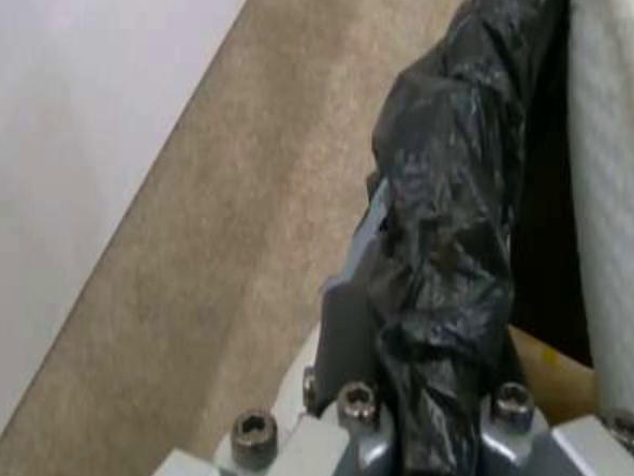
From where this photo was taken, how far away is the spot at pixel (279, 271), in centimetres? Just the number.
57
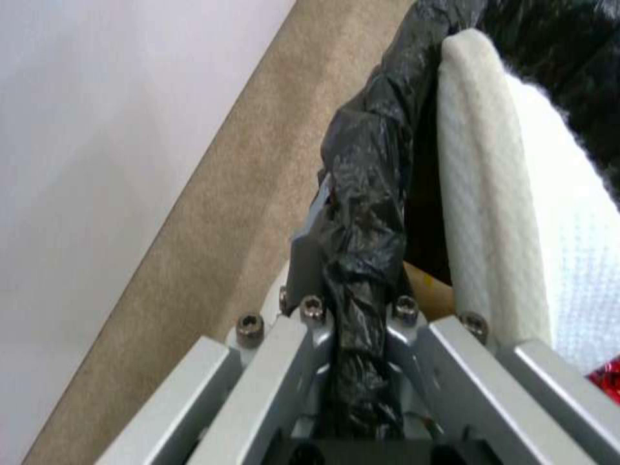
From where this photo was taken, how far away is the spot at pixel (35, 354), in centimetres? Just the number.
32
